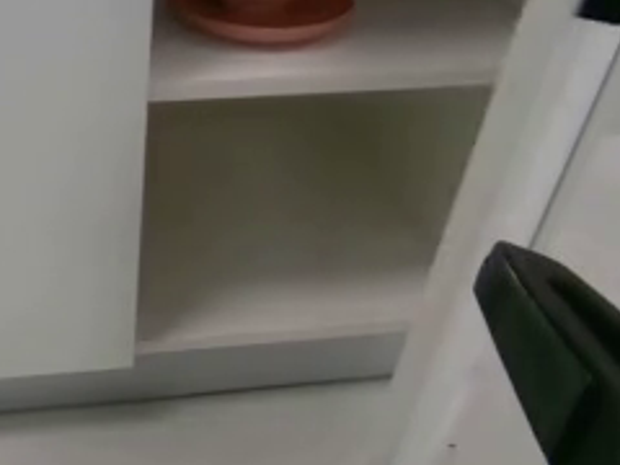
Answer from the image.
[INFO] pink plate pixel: (259, 27)
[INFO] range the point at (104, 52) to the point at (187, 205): 39.9 centimeters
